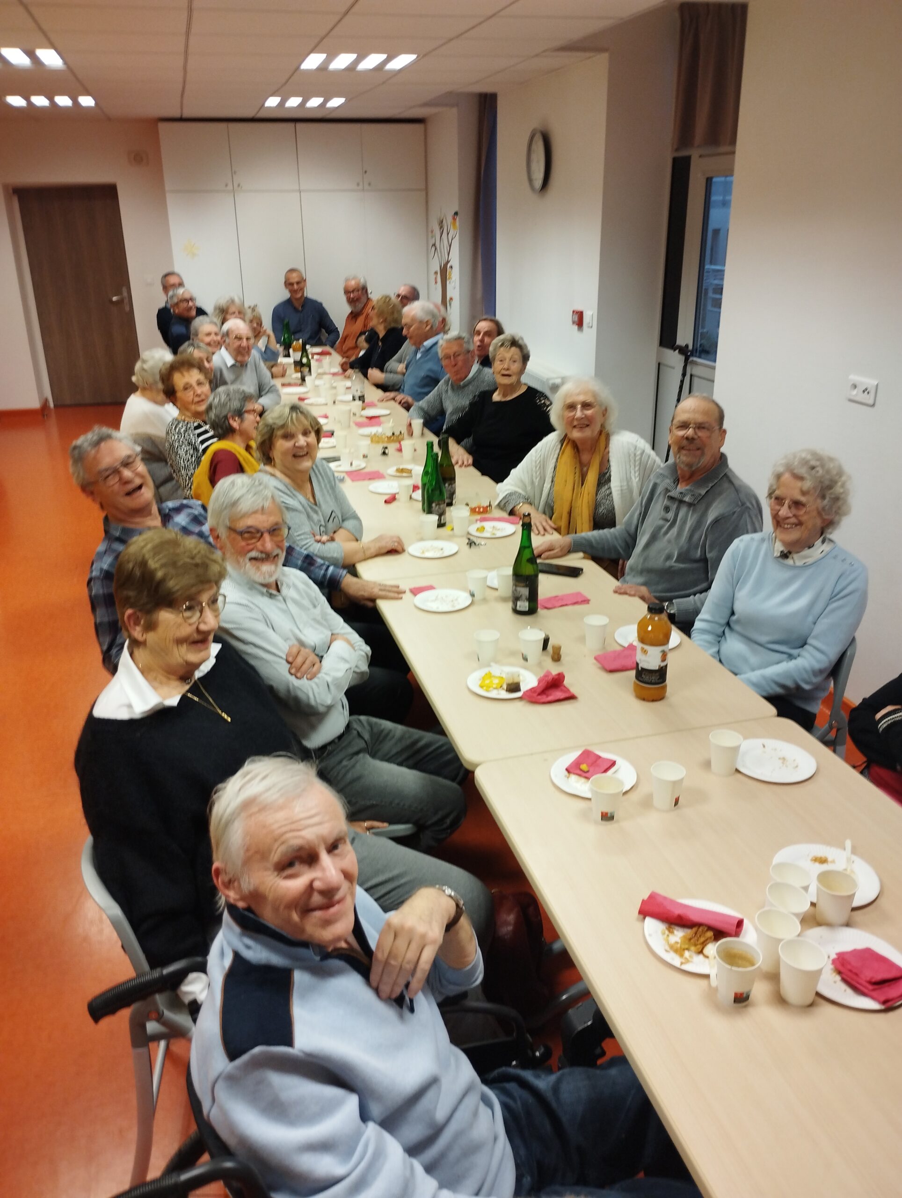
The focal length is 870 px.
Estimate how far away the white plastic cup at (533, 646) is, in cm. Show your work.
Endpoints: (531, 627), (531, 665)
Real size: about 10.4 cm
Size in the image = 665 - 627 = 38 px
Distance from the camera = focal length * real size / size in the image = 870 * 10.4 / 38 = 238.1 cm
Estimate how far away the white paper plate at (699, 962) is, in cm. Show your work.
Endpoints: (643, 935), (756, 935)
Real size: about 18.6 cm
Size in the image = 756 - 643 = 113 px
Distance from the camera = focal length * real size / size in the image = 870 * 18.6 / 113 = 143.2 cm
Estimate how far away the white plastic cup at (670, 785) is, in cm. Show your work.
Endpoints: (666, 760), (666, 810)
Real size: about 10.2 cm
Size in the image = 810 - 760 = 50 px
Distance from the camera = focal length * real size / size in the image = 870 * 10.2 / 50 = 177.5 cm
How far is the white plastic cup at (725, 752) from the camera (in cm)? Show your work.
Endpoints: (725, 729), (725, 776)
Real size: about 10.2 cm
Size in the image = 776 - 729 = 47 px
Distance from the camera = focal length * real size / size in the image = 870 * 10.2 / 47 = 188.8 cm
